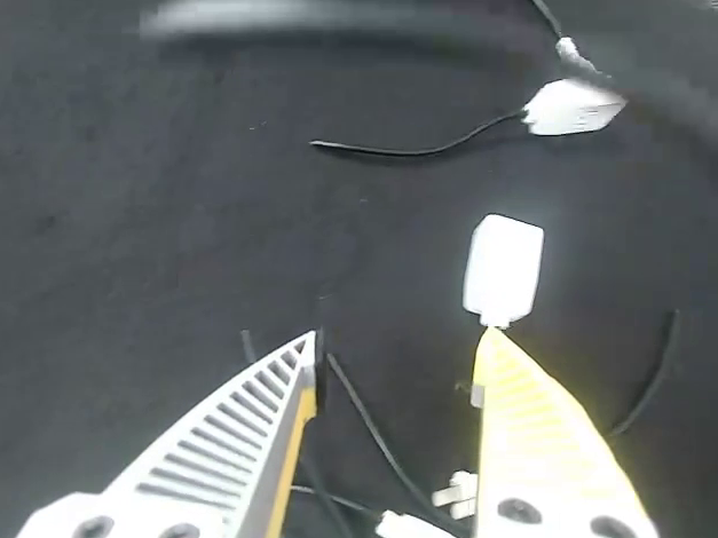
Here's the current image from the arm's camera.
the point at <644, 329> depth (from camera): 29 centimetres
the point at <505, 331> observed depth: 27 centimetres
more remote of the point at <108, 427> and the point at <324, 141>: the point at <324, 141>
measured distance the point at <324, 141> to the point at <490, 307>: 13 centimetres
